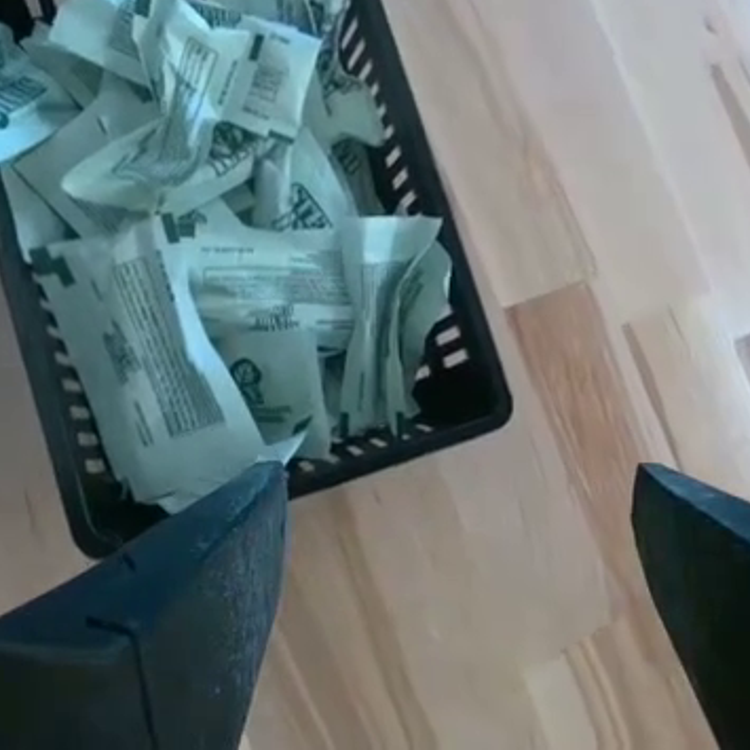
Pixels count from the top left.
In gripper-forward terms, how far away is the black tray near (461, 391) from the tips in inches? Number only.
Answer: 3.2
